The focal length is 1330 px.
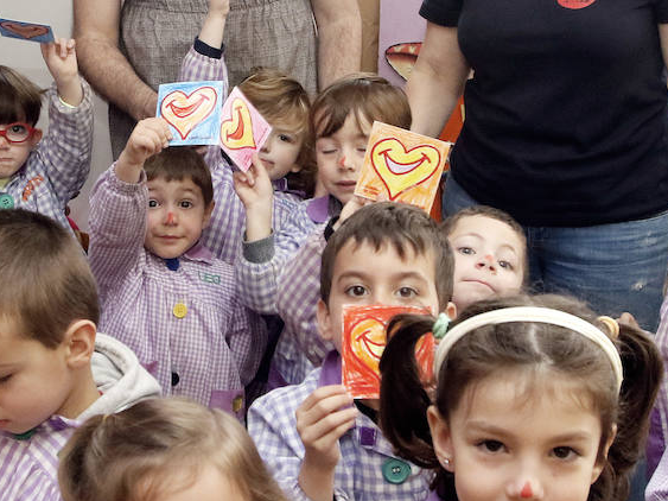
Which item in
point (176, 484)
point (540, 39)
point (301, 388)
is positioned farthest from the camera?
point (540, 39)

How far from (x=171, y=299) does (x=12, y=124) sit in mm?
532

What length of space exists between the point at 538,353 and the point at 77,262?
747 millimetres

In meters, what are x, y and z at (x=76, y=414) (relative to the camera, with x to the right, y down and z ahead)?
(-0.37, 0.23, 1.88)

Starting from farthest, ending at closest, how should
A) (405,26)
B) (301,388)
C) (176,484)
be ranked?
(405,26) → (301,388) → (176,484)

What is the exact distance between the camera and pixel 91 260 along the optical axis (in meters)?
2.65

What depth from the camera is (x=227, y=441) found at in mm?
1569

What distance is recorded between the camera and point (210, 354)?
8.88 feet

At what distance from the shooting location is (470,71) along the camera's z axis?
288 cm

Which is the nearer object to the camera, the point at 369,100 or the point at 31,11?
the point at 369,100

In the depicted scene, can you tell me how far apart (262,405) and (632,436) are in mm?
573

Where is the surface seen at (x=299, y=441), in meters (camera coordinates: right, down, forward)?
(-0.05, 0.27, 1.92)

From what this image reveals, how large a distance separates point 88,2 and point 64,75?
0.27 metres

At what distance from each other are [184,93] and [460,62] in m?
0.62

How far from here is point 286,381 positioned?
104 inches

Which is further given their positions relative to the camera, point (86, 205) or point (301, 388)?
point (86, 205)

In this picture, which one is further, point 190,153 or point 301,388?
point 190,153

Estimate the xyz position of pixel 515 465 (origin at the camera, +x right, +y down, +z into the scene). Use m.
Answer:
(0.20, 0.23, 1.48)

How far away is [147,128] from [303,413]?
2.98 feet

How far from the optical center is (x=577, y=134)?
2.53 metres

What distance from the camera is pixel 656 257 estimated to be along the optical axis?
103 inches

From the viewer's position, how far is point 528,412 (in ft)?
4.84

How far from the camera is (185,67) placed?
2.74m
